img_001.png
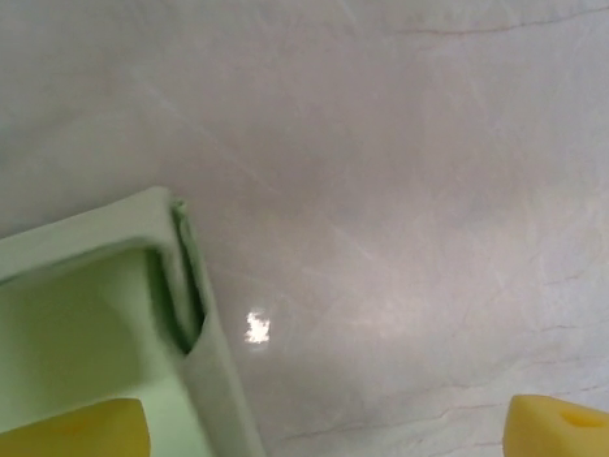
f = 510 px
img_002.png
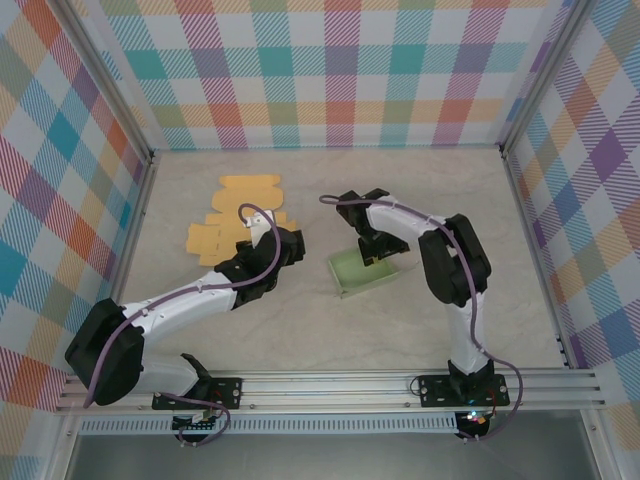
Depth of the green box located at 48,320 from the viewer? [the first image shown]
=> About 8.7 centimeters
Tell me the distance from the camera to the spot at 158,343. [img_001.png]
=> About 9.6 centimeters
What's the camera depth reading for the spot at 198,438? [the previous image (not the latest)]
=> About 11.1 centimeters
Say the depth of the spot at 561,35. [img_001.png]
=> About 11.2 centimeters
